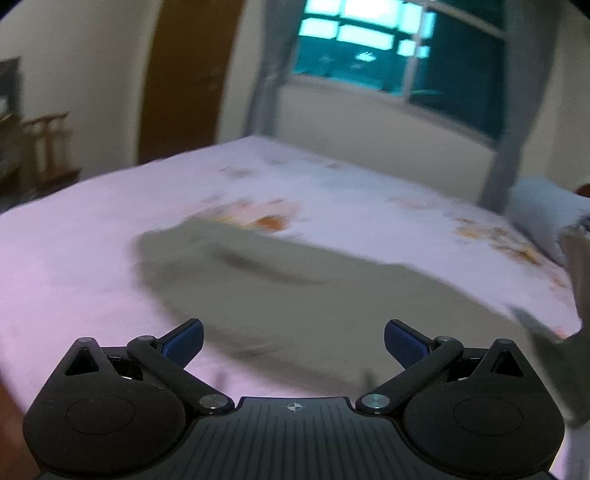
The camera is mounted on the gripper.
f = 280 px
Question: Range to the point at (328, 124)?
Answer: About 163.5 centimeters from the camera.

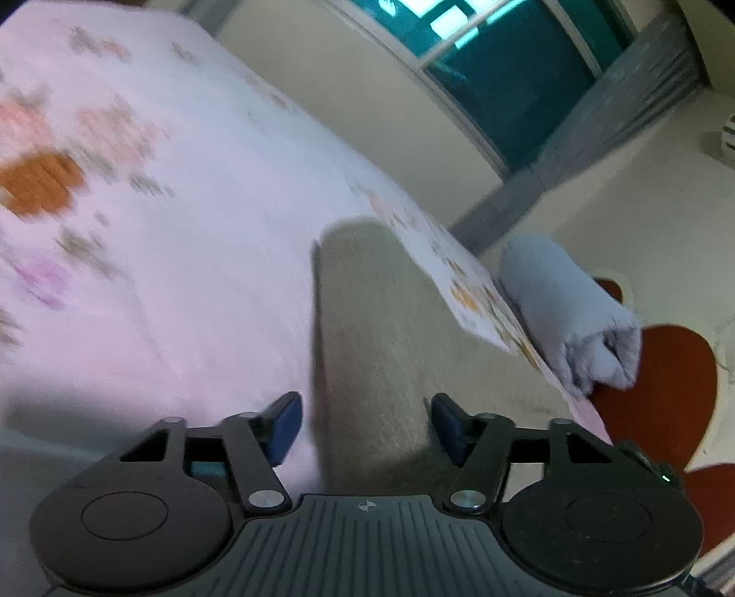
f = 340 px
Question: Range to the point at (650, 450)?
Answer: About 88.0 centimeters from the camera.

